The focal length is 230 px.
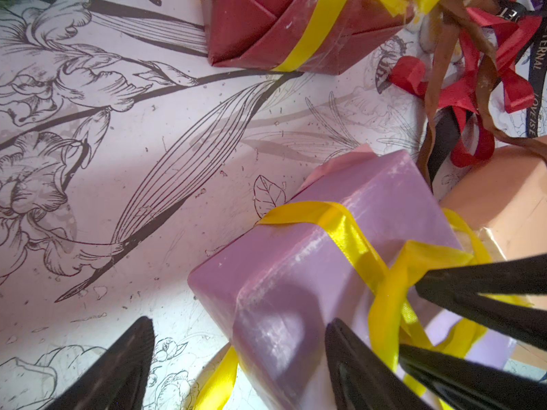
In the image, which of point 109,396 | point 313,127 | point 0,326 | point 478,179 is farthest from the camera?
point 478,179

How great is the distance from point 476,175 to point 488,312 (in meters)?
0.223

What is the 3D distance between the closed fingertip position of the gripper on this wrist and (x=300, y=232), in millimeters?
49

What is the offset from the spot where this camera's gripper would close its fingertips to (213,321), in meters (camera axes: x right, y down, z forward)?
(-0.029, 0.028, 0.063)

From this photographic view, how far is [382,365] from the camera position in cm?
7.3

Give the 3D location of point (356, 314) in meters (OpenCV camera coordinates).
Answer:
(0.037, 0.047, 0.113)

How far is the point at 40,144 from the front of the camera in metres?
0.125

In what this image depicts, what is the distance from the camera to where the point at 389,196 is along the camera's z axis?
132mm

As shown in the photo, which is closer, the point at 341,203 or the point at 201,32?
the point at 341,203

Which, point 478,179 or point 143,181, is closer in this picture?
point 143,181

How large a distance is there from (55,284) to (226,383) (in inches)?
4.78

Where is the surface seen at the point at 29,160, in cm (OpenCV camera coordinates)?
(-15.1, -2.6, 12.2)

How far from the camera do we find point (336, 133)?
0.229 meters

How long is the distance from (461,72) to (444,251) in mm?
290

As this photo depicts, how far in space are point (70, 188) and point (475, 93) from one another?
0.412m

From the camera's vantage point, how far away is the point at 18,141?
0.395 feet

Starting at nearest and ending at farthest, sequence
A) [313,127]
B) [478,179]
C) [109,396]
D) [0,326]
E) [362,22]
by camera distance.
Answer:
[109,396] → [0,326] → [362,22] → [313,127] → [478,179]

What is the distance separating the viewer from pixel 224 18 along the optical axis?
14.2 cm

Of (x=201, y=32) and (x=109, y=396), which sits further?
(x=201, y=32)

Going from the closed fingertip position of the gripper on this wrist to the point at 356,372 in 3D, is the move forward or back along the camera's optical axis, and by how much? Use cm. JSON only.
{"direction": "back", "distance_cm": 1.9}

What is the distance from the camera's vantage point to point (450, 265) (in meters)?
0.126

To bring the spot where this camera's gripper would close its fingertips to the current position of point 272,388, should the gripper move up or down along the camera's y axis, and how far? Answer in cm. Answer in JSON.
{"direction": "down", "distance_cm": 1.9}

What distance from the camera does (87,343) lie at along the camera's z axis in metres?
0.125

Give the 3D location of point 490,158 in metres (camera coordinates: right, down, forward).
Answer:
(0.234, -0.048, 0.288)

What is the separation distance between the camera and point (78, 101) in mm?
137

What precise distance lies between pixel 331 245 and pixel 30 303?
0.170 m

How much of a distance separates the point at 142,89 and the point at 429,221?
203 mm
